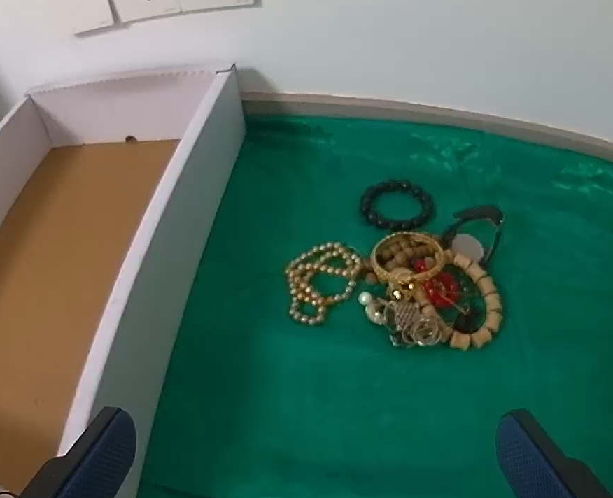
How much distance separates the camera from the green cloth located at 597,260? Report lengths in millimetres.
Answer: 388
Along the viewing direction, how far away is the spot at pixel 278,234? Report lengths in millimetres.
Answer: 424
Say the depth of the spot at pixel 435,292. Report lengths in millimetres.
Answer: 361
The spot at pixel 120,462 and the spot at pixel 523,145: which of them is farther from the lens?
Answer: spot at pixel 523,145
